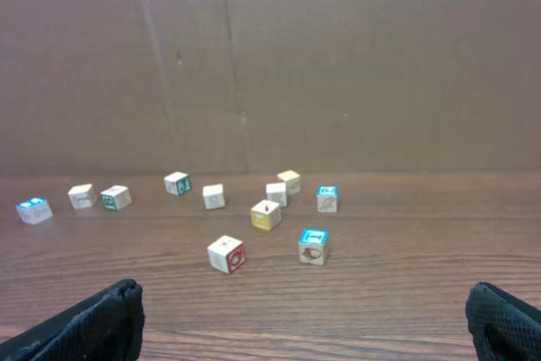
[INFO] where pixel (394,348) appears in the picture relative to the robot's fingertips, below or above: below
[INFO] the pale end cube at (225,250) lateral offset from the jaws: left: 10.2 centimetres
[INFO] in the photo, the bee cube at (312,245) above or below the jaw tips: above
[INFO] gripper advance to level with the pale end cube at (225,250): 23.6 centimetres
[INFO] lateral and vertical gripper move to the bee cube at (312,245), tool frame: left: 0.2 centimetres, down: 15.7 centimetres
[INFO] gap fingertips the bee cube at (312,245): 28.9 centimetres
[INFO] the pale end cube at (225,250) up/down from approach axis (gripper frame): down: 16.0 centimetres
